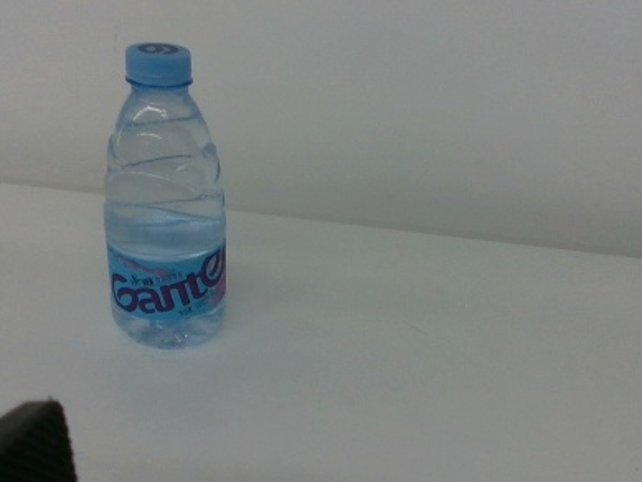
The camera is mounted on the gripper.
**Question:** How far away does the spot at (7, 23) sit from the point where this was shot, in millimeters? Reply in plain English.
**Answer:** The distance from the camera to the spot at (7, 23) is 610 mm.

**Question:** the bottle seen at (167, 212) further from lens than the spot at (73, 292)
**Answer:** No.

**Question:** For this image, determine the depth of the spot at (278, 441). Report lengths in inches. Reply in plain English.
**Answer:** The spot at (278, 441) sits 14.8 in from the camera.

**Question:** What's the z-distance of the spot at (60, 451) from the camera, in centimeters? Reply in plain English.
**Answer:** From the lens, the spot at (60, 451) is about 11.7 cm away.

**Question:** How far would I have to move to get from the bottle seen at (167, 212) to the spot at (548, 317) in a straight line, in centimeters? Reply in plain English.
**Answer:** The distance separating the bottle seen at (167, 212) and the spot at (548, 317) is roughly 27.4 cm.

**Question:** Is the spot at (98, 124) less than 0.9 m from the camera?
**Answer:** Yes.

